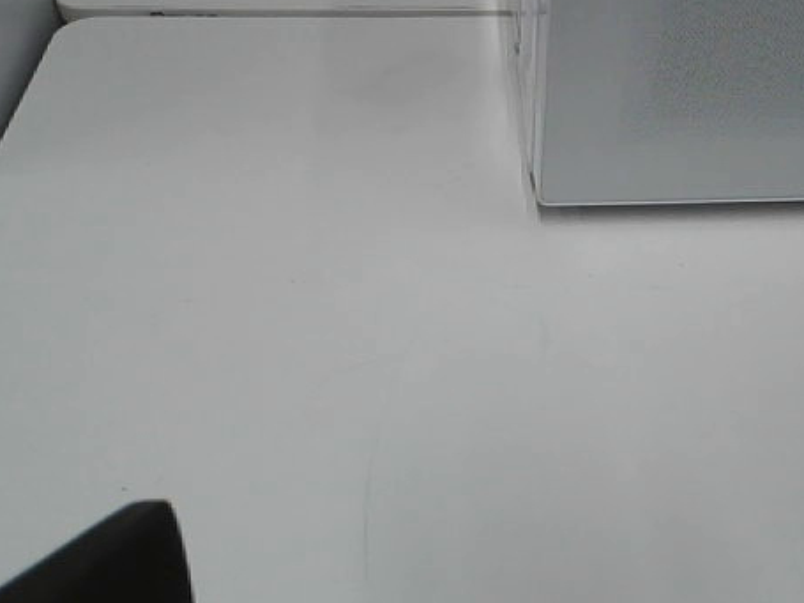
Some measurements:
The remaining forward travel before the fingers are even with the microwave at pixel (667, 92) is 38.9cm.
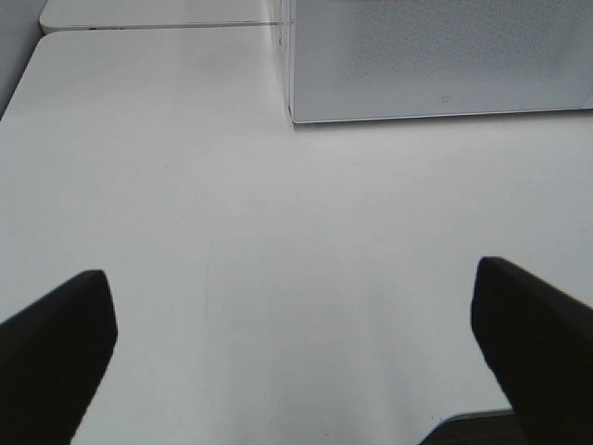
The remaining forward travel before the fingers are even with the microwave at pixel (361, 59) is 39.8cm.
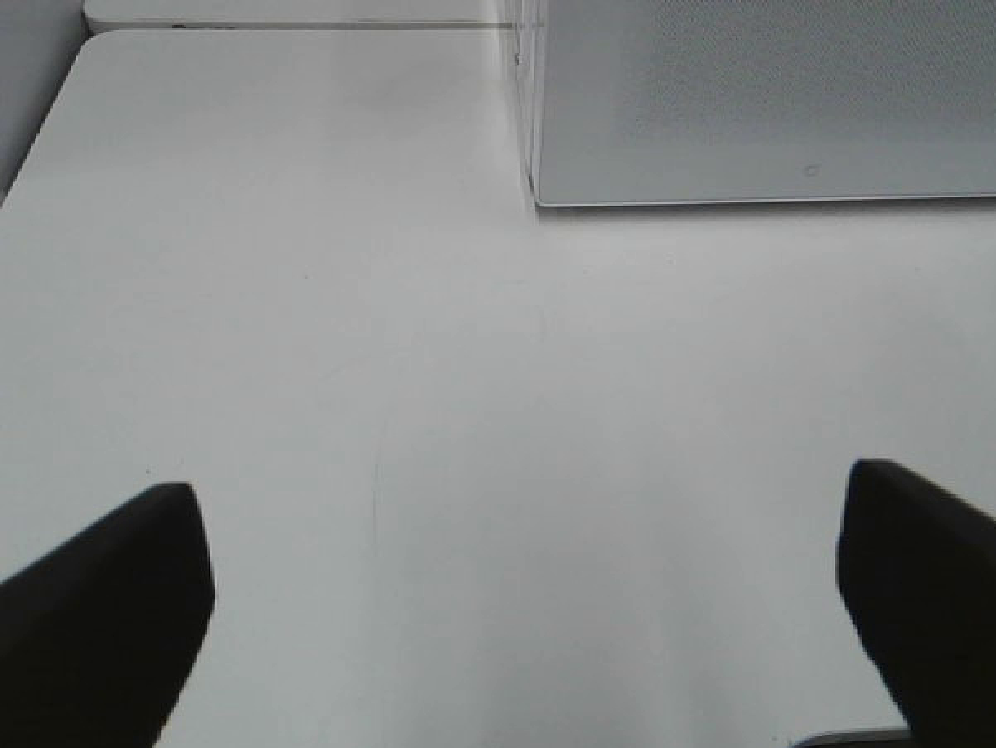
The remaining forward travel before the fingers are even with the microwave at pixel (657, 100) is 38.8cm.
